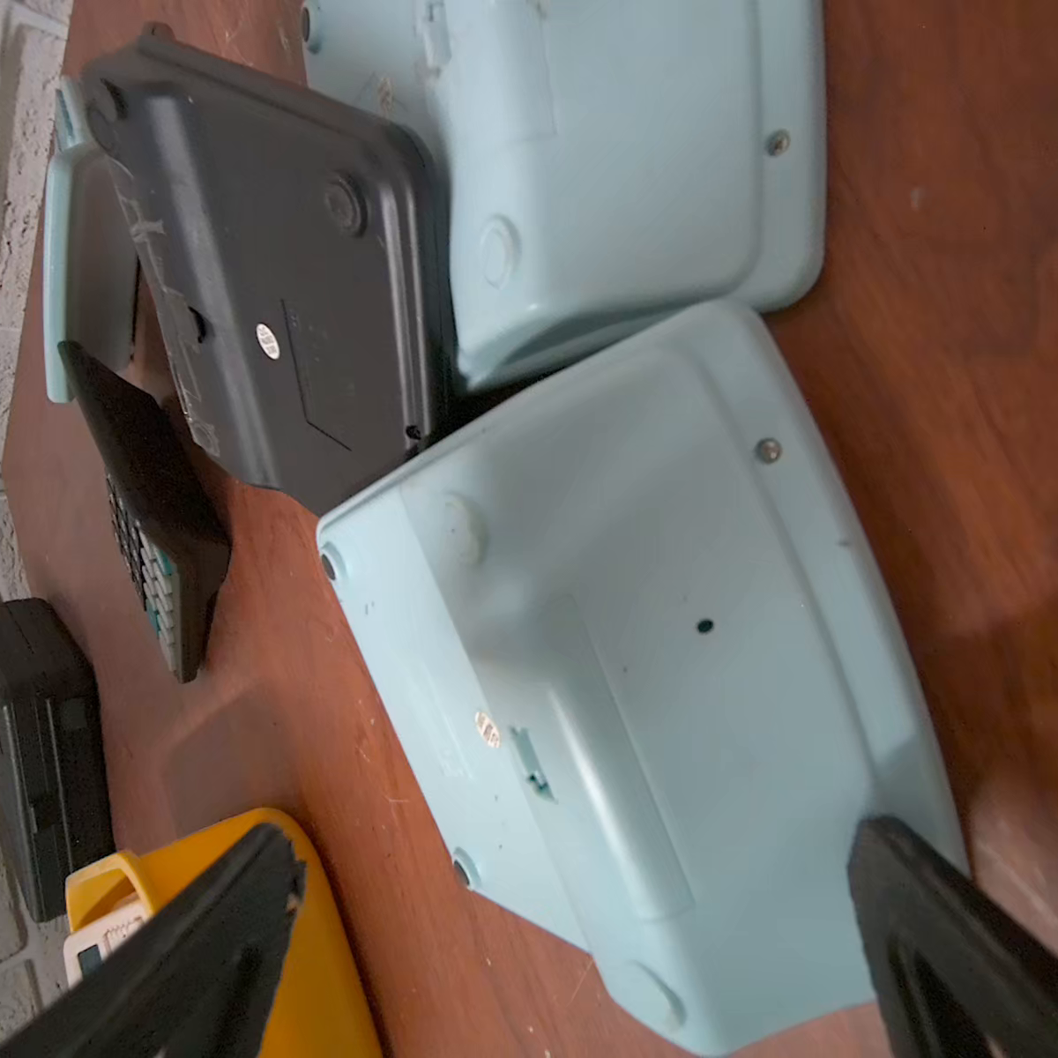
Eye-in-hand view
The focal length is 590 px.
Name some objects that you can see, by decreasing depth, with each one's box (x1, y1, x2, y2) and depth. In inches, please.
- black plastic case: [60, 342, 231, 682], 11.1 in
- black plastic case: [82, 26, 454, 514], 5.4 in

